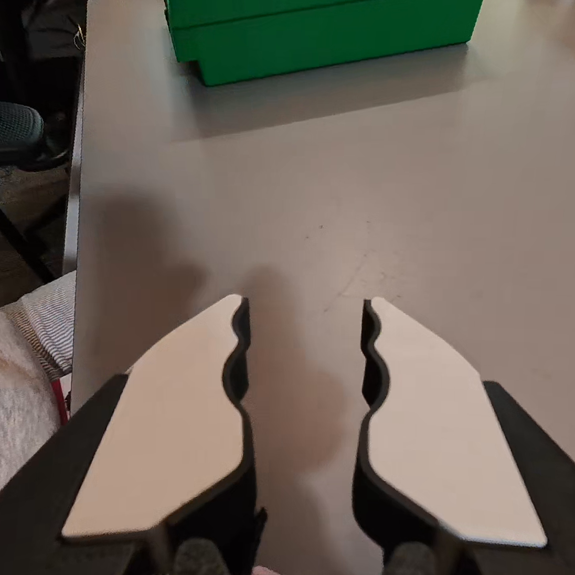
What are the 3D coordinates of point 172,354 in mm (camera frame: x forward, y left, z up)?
(101, 27, -17)

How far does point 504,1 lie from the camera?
500mm

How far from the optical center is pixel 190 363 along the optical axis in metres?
0.098

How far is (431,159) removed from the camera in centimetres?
31.1

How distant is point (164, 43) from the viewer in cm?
49.2

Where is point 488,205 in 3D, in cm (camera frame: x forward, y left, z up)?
(27.1, -13.0, 5.1)

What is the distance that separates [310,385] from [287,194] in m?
0.149

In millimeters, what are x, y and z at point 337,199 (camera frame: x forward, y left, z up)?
(290, -35, 58)

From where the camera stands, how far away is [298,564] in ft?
0.483

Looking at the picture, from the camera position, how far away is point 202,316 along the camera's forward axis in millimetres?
117

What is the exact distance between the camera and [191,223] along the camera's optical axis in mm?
285

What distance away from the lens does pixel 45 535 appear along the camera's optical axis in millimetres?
61

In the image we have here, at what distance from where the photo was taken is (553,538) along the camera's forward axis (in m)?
0.059
